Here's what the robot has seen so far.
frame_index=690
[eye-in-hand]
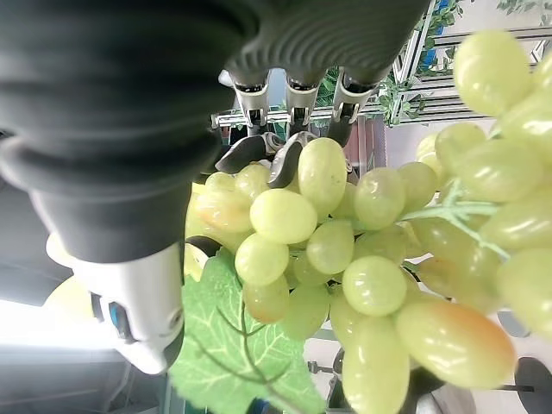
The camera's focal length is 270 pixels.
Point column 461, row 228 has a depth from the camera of 10.0 centimetres.
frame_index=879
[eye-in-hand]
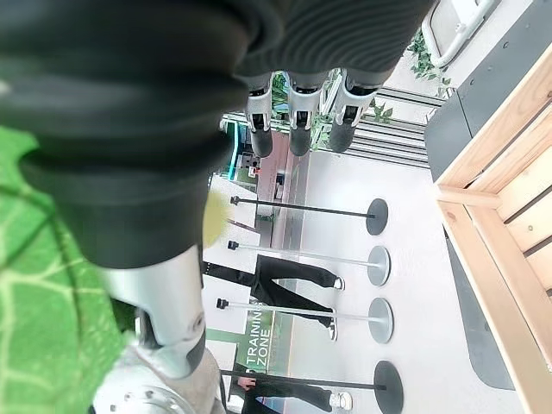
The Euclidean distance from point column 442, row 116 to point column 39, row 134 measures 90.7 centimetres.
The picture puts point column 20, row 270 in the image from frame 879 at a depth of 7.9 centimetres.
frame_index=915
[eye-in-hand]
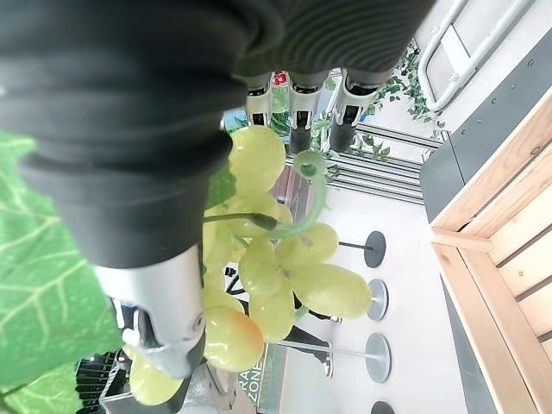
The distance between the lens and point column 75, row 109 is 4.8 centimetres.
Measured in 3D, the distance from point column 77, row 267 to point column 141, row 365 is 4.0 centimetres.
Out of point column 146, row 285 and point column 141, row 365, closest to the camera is point column 146, row 285.
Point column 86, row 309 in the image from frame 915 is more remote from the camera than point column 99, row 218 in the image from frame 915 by 3.1 centimetres.
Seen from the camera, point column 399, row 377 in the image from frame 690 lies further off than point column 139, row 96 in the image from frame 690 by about 4.7 centimetres.
